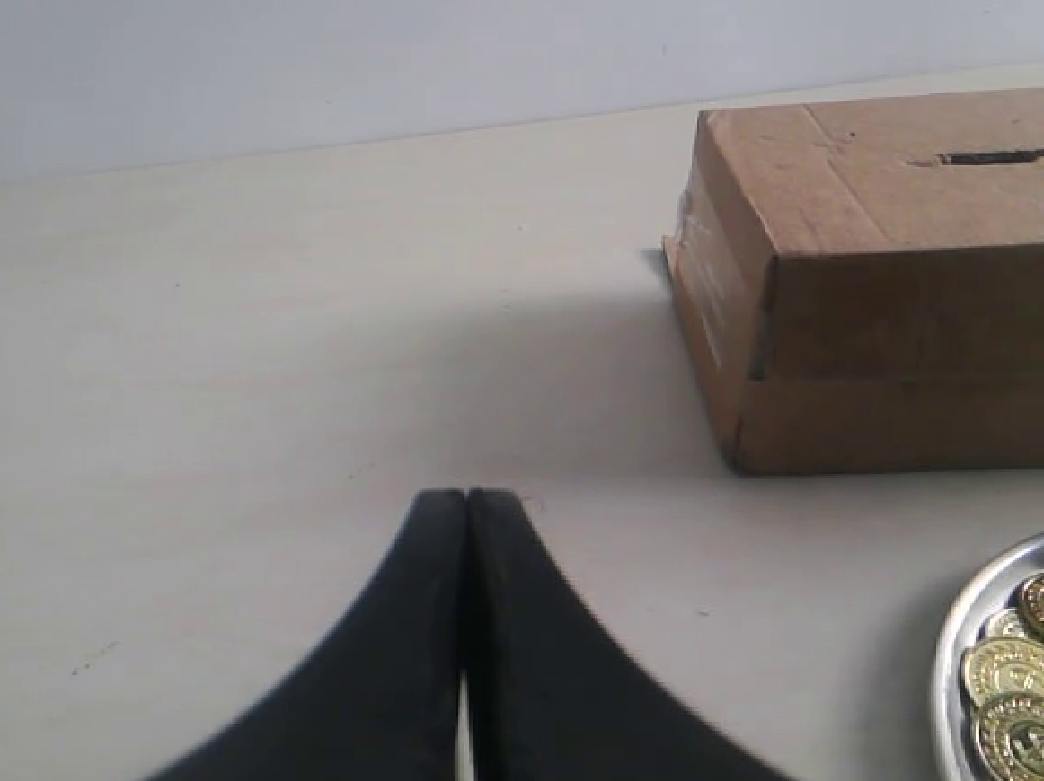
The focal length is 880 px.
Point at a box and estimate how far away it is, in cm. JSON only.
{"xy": [892, 333], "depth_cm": 31.5}
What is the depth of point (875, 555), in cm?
32.8
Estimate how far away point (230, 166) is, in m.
0.666
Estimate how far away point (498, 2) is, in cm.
63.0
